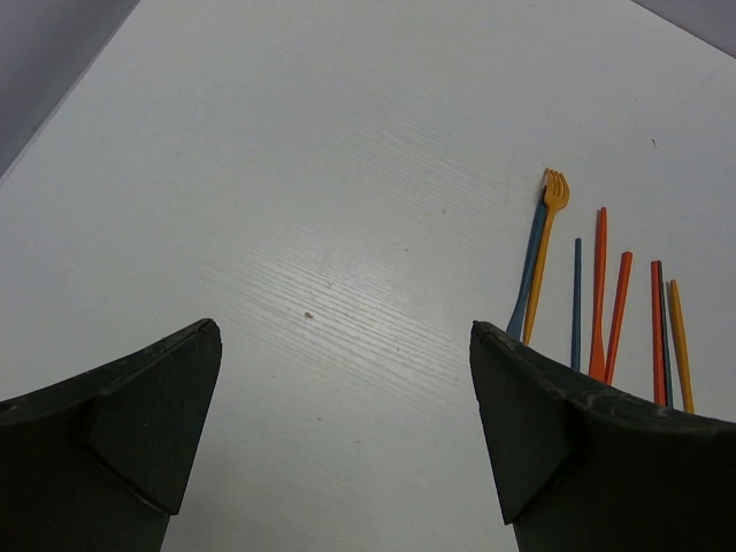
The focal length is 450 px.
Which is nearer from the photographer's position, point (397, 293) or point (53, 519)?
point (53, 519)

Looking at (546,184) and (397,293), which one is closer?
(397,293)

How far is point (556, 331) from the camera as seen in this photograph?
1.305 ft

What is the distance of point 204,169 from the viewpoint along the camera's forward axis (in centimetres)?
36.9

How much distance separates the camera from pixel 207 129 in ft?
1.240

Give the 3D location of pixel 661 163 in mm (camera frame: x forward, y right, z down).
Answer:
(466, 316, -122)

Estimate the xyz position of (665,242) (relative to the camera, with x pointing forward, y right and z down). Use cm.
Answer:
(44.4, 30.4, -3.8)

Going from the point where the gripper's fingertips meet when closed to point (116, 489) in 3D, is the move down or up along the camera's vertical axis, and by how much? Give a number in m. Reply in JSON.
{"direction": "down", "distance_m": 0.024}

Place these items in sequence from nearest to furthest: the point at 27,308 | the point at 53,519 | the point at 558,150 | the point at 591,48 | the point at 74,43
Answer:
the point at 53,519
the point at 27,308
the point at 74,43
the point at 558,150
the point at 591,48

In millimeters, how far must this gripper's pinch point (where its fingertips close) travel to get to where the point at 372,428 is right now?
222

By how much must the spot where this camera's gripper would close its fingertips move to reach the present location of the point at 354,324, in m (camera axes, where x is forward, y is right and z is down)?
(0.215, 0.002, 0.019)

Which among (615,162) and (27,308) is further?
(615,162)

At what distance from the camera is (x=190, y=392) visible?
12.4 cm

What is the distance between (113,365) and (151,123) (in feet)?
1.072

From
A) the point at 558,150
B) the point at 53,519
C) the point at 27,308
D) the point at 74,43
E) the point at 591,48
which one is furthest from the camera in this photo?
the point at 591,48

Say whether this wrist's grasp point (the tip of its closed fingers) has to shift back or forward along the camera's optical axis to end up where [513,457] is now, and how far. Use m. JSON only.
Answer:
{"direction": "back", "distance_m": 0.043}

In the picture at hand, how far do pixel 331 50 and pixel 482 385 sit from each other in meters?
0.382

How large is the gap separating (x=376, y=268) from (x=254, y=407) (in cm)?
14.6

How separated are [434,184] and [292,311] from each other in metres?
0.171

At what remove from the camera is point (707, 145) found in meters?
0.485

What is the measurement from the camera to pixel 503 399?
11.3 centimetres

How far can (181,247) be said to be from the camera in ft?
1.153

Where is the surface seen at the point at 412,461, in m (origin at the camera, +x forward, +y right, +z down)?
(0.348, 0.041, 0.140)

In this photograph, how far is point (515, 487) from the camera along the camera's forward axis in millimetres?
104

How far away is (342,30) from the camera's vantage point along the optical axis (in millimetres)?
427

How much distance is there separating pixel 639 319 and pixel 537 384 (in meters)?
0.397

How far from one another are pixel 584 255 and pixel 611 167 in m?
0.105
